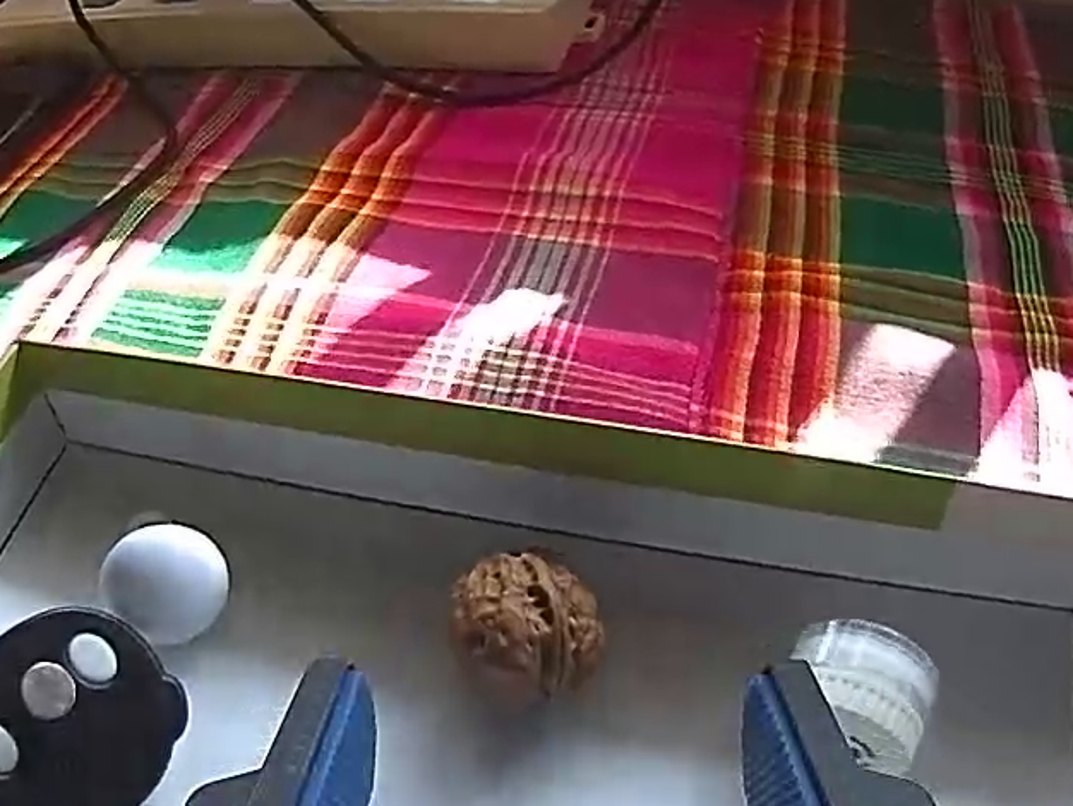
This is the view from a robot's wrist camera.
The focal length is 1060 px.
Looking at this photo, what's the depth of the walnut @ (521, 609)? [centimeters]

It's roughly 17.9 cm from the lens.

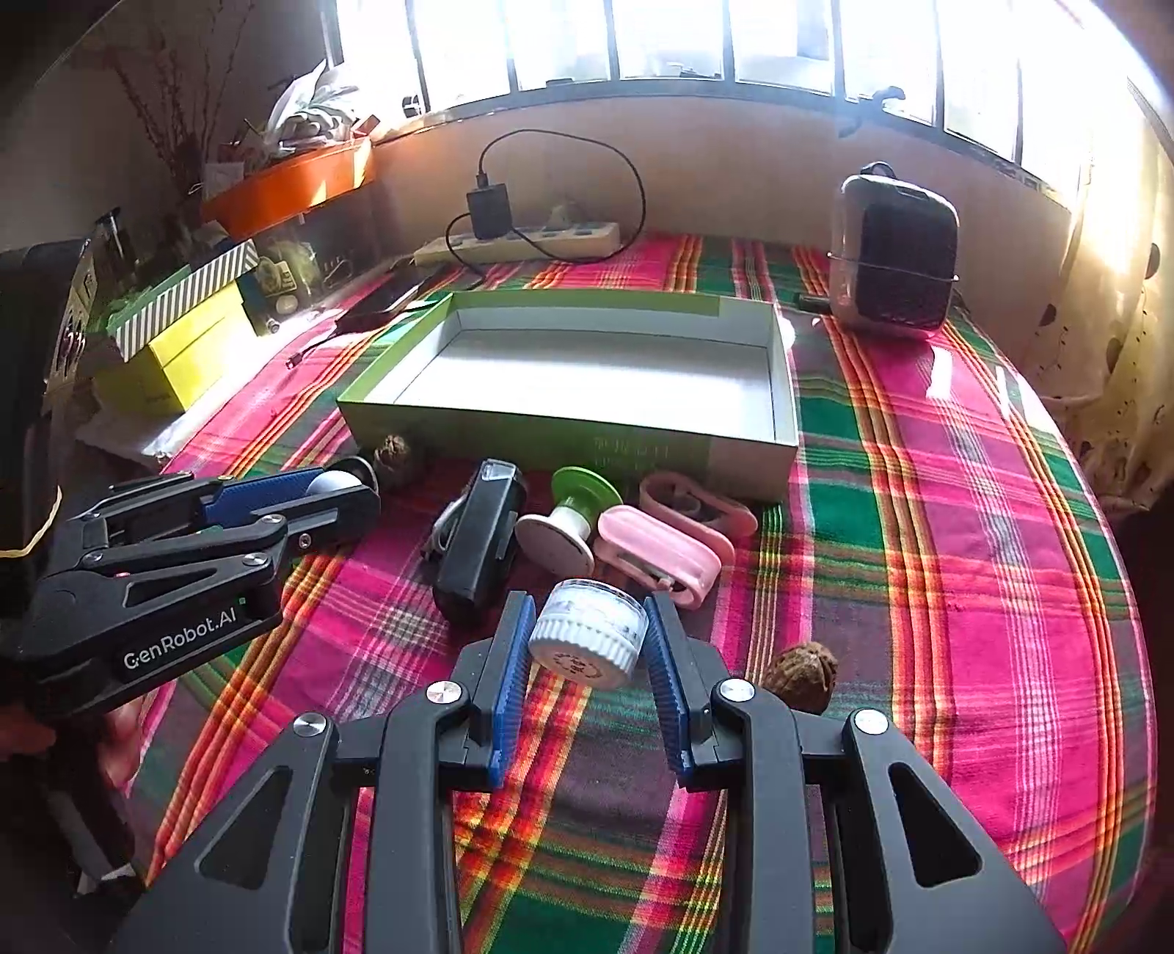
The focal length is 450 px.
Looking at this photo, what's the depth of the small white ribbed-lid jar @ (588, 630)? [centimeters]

It's roughly 10.0 cm from the lens.

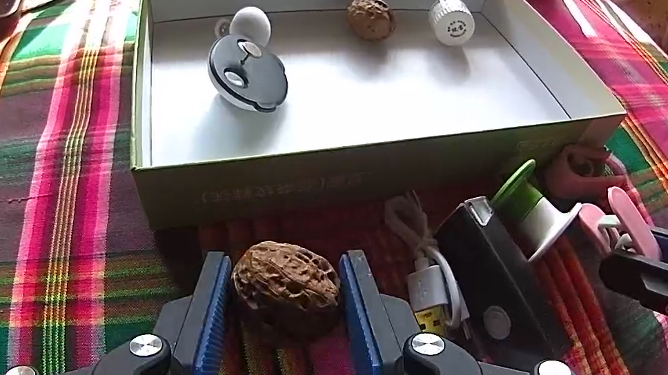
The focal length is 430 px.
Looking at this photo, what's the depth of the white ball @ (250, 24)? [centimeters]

It's roughly 20.9 cm from the lens.

